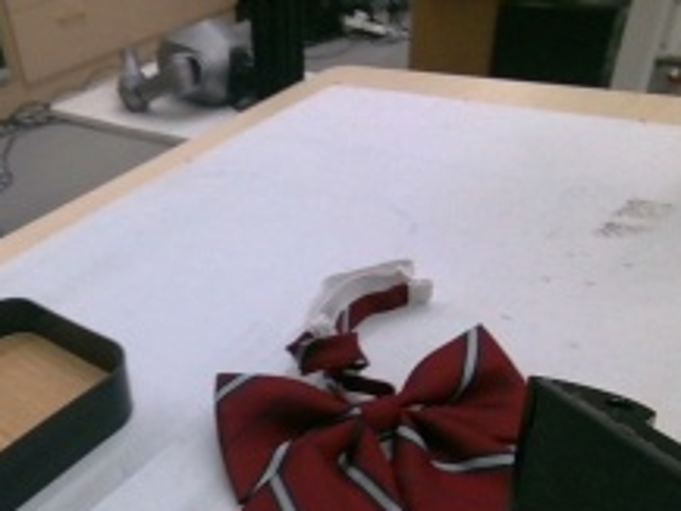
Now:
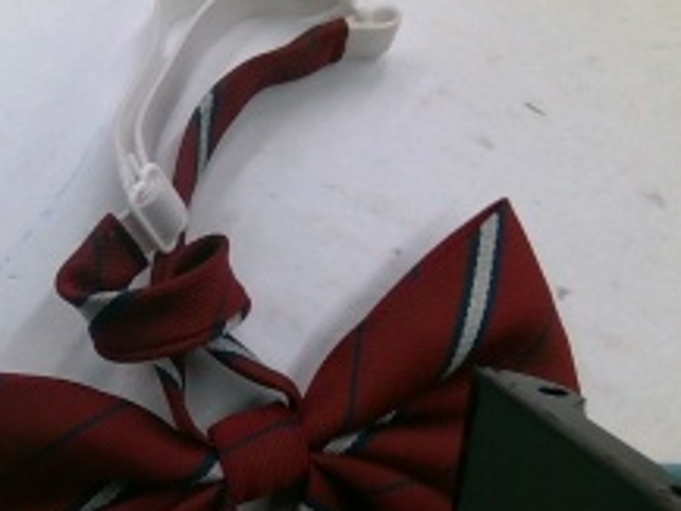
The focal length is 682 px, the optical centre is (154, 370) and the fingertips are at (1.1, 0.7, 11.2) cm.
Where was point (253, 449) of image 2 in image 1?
[373, 405]
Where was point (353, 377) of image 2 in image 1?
[417, 382]
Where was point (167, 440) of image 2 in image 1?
[331, 400]
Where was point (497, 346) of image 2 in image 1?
[485, 377]
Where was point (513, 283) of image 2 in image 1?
[487, 353]
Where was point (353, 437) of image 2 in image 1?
[421, 405]
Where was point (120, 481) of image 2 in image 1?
[313, 420]
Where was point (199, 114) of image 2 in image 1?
[343, 312]
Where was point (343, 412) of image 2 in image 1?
[415, 395]
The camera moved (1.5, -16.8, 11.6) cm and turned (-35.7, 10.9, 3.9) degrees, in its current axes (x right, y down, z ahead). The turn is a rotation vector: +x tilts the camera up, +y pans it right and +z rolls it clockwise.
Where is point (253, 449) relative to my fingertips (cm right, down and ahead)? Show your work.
Match in image 1: (373, 405)
Lens distortion: small
Corrected for the turn = (373, 405) rotated by (35.7, -10.9, -3.9) degrees = (246, -74)
Parallax in y = -74 - 449 = -523 px
Pixels from centre = -74 - 370 = -444 px
Depth = (focal length * move down - pixels from centre * move ahead) / parallax = (682 * (-16.8) - (-444) * 11.6) / (-523) = (-11457.6 - (-5150.4)) / (-523) = -6307.2 / (-523) = 12.1 cm
Right of the camera = (x - centre x) * depth / focal length = (253 - 154) * 12.1 / 682 = 1.8 cm
Down from the camera = (y - centre y) * depth / focal length = (449 - 370) * 12.1 / 682 = 1.4 cm
Offset = (right, down, depth) - fingertips = (1.8, 1.4, 12.1) - (1.1, 0.7, 11.2) = (0.7, 0.7, 0.9) cm
Would the fingertips close on that exact spot? maybe
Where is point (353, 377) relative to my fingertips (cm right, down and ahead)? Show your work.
Match in image 1: (417, 382)
Lens distortion: small
Corrected for the turn = (417, 382) rotated by (35.7, -10.9, -3.9) degrees = (296, -107)
Parallax in y = -107 - 377 = -484 px
Pixels from centre = -107 - 370 = -477 px
Depth = (focal length * move down - pixels from centre * move ahead) / parallax = (682 * (-16.8) - (-477) * 11.6) / (-484) = (-11457.6 - (-5533.2)) / (-484) = -5924.4 / (-484) = 12.2 cm
Right of the camera = (x - centre x) * depth / focal length = (353 - 154) * 12.2 / 682 = 3.6 cm
Down from the camera = (y - centre y) * depth / focal length = (377 - 370) * 12.2 / 682 = 0.1 cm
Offset = (right, down, depth) - fingertips = (3.6, 0.1, 12.2) - (1.1, 0.7, 11.2) = (2.5, -0.6, 1.0) cm
Would the fingertips close on that exact spot? maybe
